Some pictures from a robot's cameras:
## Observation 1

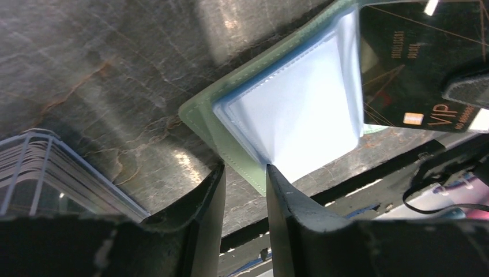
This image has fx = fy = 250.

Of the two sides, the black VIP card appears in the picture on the right.
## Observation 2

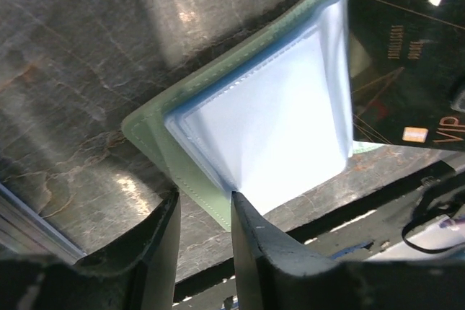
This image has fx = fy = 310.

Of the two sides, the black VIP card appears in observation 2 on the right.
